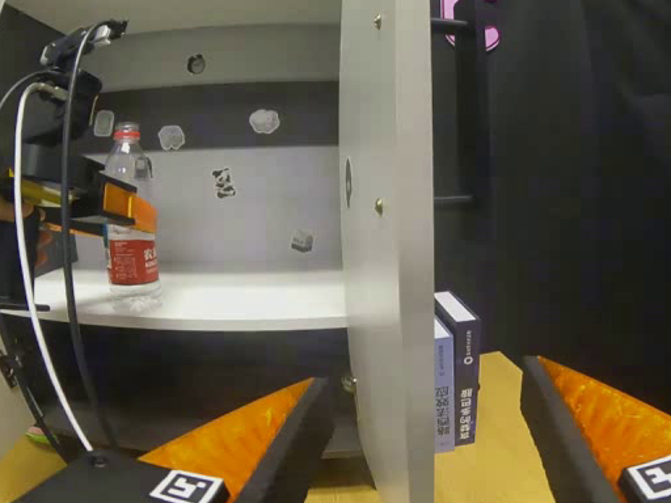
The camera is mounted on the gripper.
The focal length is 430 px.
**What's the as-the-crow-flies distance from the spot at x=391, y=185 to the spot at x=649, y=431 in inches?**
5.4

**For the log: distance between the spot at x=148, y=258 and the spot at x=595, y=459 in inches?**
17.0

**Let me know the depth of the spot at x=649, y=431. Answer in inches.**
3.0

